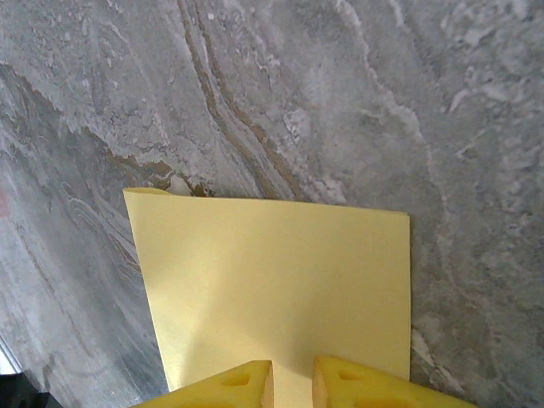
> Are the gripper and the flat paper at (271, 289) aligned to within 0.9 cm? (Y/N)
N.
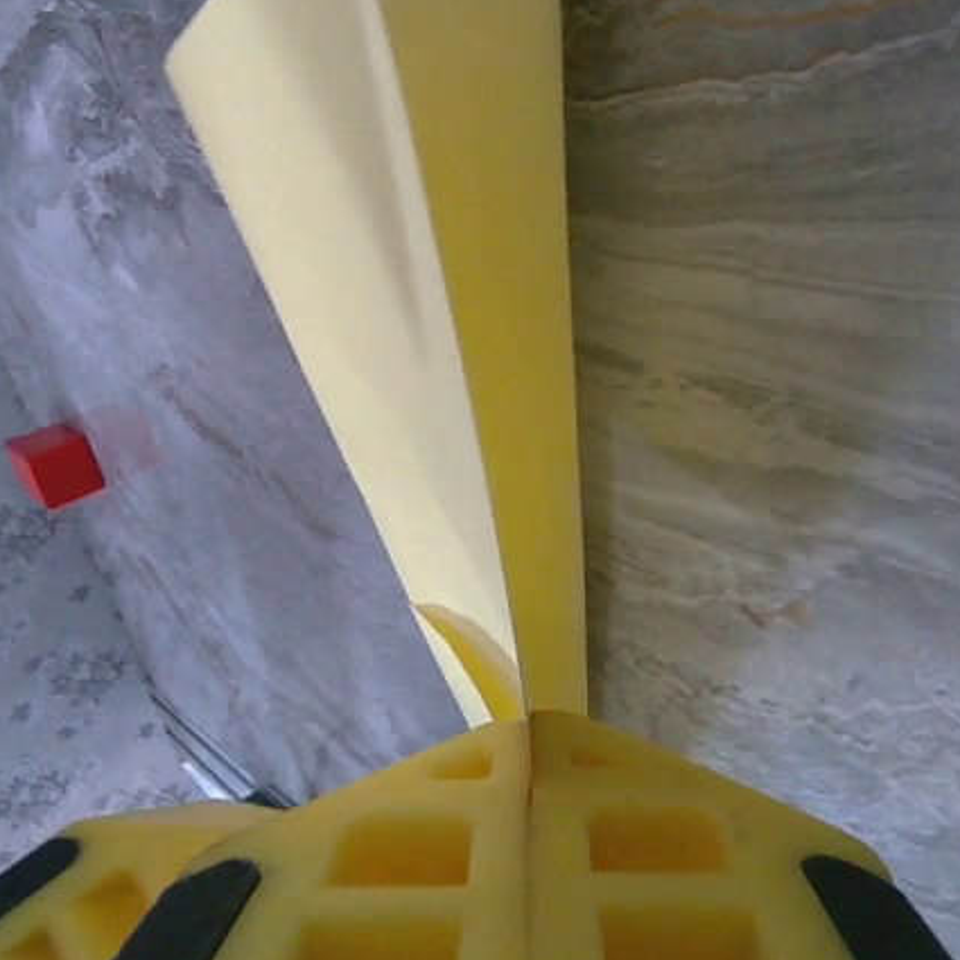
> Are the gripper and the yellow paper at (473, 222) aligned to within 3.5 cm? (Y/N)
N.
